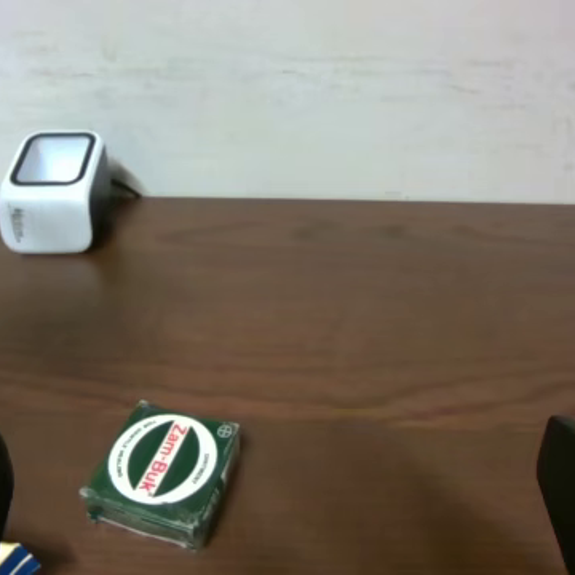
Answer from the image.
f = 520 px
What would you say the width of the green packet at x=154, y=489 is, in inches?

2.5

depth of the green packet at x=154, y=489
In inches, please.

9.9

